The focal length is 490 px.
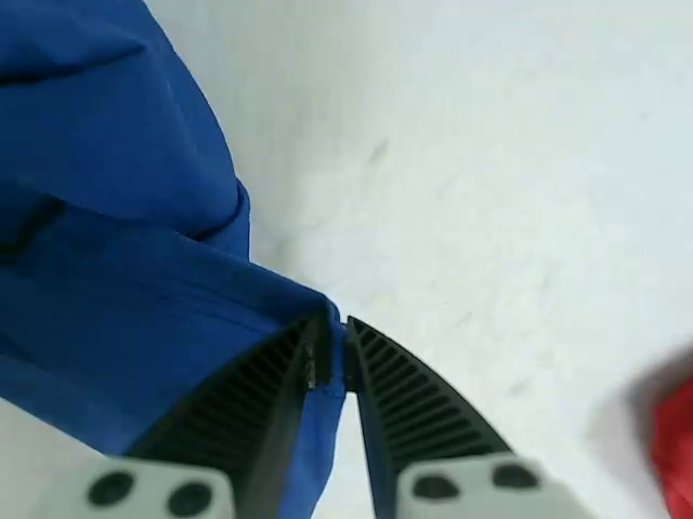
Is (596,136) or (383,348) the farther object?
(596,136)

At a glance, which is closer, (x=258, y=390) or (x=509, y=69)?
(x=258, y=390)

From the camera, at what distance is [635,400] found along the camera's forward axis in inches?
7.74

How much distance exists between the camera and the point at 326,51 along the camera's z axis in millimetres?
152

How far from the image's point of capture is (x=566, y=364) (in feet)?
0.626

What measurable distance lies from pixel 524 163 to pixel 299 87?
79mm

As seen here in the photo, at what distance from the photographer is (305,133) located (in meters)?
0.161

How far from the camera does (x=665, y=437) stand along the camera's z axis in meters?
0.188

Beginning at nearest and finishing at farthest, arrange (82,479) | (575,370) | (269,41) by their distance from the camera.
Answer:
(82,479), (269,41), (575,370)

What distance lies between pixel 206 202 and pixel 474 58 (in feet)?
0.316

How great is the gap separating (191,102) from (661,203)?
0.161 metres

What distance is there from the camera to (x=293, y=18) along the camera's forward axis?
14.9cm

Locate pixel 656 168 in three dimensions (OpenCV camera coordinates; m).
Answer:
(0.101, -0.031, 0.166)

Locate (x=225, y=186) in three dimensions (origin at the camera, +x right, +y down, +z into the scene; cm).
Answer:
(-4.3, -2.4, 15.8)

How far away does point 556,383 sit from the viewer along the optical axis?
194 millimetres

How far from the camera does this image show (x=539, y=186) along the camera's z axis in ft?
0.549

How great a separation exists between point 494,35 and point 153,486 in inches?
5.82

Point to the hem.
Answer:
[334, 330]
